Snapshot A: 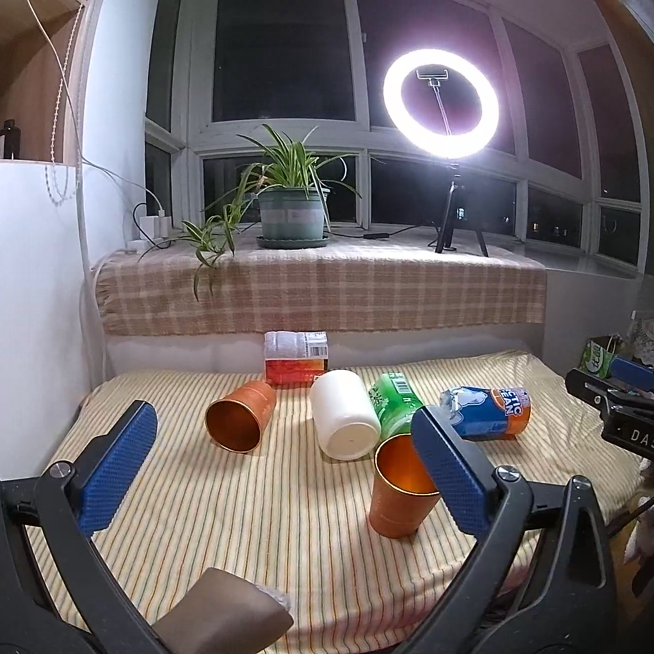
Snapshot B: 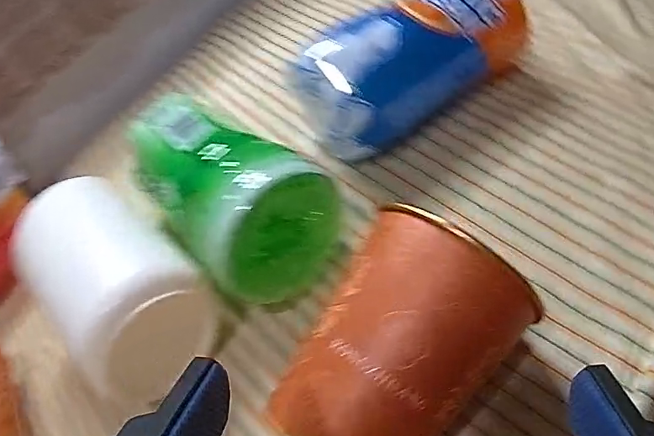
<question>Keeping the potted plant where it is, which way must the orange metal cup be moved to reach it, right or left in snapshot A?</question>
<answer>left</answer>
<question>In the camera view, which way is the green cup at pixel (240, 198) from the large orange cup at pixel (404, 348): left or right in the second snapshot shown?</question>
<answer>left</answer>
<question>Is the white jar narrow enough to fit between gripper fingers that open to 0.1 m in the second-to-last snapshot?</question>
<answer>Yep</answer>
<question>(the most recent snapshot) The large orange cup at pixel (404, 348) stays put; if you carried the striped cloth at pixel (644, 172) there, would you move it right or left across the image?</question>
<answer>left</answer>
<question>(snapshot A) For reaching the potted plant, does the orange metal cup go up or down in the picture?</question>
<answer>up</answer>
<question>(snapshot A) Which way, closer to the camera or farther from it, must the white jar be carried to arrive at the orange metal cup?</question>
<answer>closer</answer>
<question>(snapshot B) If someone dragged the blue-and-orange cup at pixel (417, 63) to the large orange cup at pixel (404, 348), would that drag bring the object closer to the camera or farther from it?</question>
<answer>closer</answer>
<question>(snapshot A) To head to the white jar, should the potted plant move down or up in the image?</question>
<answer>down</answer>
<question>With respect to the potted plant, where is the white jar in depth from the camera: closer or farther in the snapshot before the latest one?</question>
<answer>closer</answer>
